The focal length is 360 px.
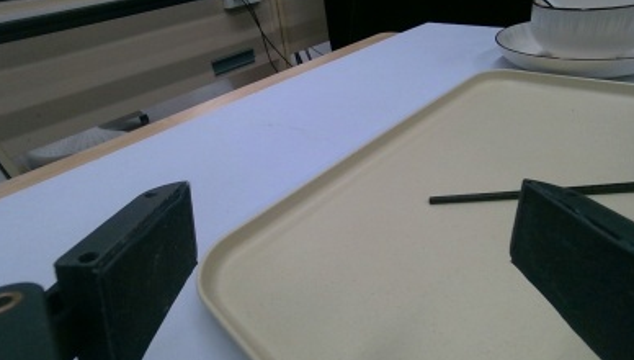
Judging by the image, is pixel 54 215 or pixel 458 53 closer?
pixel 54 215

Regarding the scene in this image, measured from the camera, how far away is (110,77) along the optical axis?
48.51 inches

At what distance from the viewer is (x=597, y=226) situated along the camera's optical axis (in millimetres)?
69

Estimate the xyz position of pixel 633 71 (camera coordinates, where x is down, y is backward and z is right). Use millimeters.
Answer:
(-102, -332, 297)

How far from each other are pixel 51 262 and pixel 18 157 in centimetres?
123.1

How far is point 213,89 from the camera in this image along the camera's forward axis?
4.875ft

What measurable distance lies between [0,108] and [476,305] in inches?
55.80

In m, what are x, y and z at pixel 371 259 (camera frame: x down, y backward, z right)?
(0.045, -0.202, 0.031)

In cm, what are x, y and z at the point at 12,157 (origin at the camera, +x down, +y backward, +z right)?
(-7.2, -114.4, -100.0)

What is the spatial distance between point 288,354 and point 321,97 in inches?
12.33

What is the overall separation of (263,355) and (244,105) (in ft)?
1.07

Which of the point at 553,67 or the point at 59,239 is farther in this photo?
the point at 553,67

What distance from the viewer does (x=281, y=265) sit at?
0.677 ft

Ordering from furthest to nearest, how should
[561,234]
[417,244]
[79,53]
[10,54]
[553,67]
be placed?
[79,53]
[10,54]
[553,67]
[417,244]
[561,234]

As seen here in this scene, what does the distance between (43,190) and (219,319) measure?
0.26 meters

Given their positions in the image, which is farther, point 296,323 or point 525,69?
point 525,69

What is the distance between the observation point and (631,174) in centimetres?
23.2

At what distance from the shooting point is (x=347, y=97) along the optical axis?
1.342 ft

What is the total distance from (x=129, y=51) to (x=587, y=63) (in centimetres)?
133.0

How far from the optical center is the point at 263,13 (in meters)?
1.48

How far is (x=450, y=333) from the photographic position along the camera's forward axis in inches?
6.31

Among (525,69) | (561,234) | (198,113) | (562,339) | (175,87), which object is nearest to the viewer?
(561,234)

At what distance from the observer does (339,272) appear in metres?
0.20
